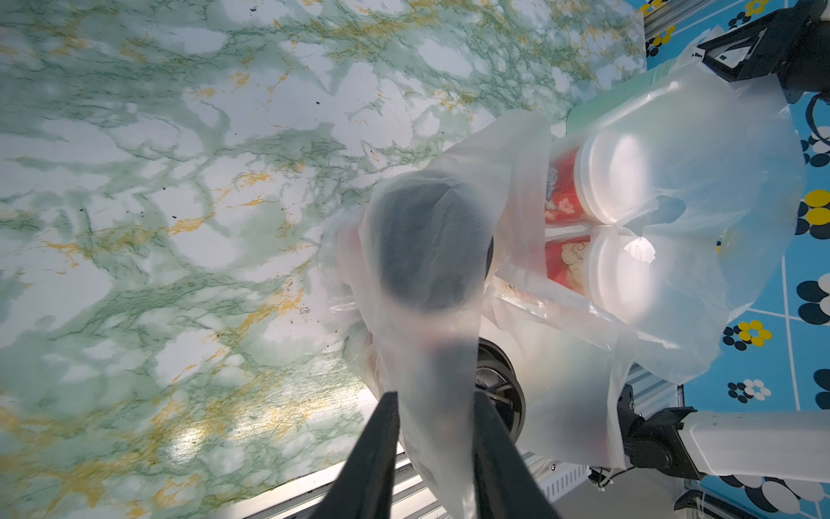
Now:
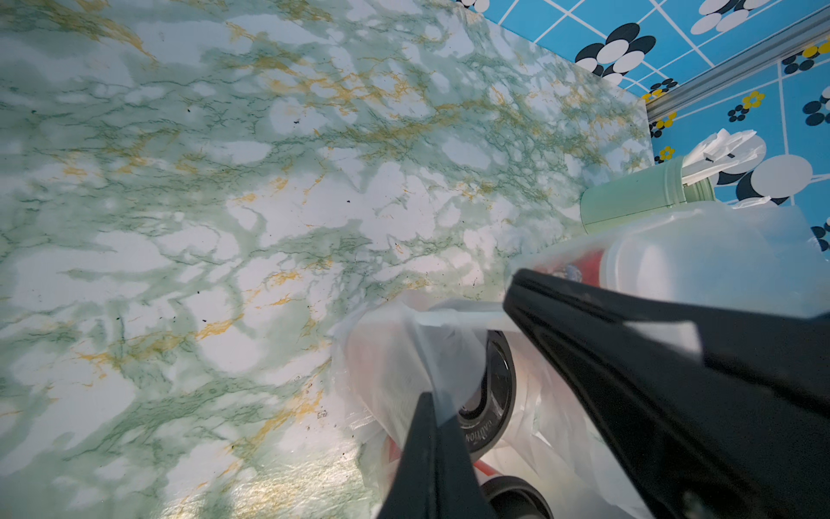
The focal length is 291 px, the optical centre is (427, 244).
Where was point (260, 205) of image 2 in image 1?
[220, 101]
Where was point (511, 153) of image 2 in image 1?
[495, 62]
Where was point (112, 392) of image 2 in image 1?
[87, 280]
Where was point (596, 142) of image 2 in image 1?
[587, 56]
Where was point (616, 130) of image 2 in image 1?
[609, 44]
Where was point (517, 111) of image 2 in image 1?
[502, 14]
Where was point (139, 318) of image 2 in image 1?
[104, 210]
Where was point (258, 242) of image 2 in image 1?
[223, 140]
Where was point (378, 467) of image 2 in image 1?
[360, 355]
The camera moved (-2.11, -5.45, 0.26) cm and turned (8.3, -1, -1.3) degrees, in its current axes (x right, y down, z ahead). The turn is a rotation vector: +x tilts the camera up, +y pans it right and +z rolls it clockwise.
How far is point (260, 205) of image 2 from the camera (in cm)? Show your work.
Match in image 1: (220, 101)
Lens distortion: small, but non-square pixels can throw off triangulation
Depth by eye ≈ 29.6 cm
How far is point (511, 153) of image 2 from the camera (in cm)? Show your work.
Match in image 1: (495, 62)
Lens distortion: small, but non-square pixels can throw off triangulation
Depth by eye ≈ 47.7 cm
